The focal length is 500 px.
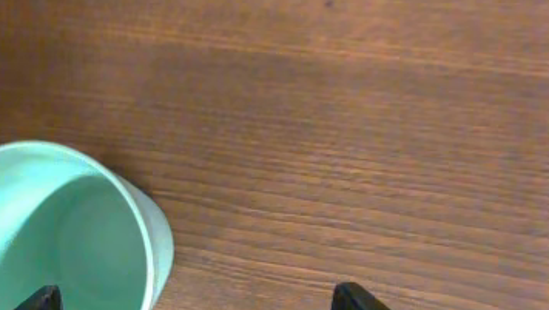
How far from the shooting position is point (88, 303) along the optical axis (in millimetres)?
222

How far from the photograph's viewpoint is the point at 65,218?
0.742 feet

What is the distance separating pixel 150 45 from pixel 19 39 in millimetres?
71

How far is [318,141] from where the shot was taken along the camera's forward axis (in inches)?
9.14

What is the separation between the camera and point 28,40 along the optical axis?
24.2 cm

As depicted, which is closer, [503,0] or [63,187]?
[63,187]

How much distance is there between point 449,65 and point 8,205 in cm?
19.7

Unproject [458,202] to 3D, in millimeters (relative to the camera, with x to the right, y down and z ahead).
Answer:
(77, 20, 227)

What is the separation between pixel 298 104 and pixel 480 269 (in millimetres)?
103

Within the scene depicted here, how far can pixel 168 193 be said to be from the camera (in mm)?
231

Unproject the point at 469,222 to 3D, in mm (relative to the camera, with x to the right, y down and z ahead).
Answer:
(81, 29, 226)

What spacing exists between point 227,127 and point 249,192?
32mm

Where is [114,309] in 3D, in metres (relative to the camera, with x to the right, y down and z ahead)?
(-0.072, 0.070, 0.221)

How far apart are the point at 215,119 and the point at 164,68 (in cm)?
3.6

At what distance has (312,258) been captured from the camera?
22.6cm

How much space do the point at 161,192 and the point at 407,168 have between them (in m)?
0.111

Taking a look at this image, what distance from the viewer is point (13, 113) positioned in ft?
0.779

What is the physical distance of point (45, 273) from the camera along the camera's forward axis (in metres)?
0.214

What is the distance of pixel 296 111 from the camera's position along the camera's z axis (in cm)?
23.4
